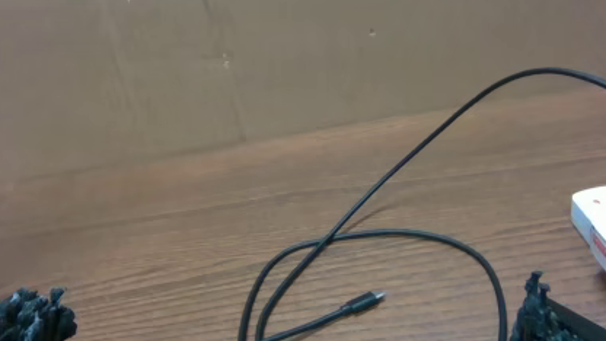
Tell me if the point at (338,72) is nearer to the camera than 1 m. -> yep
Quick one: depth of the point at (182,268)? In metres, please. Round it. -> about 0.44 m
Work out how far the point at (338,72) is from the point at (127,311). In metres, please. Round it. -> about 0.37 m
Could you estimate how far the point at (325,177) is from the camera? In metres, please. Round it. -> about 0.53 m
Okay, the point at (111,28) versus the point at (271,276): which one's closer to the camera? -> the point at (271,276)
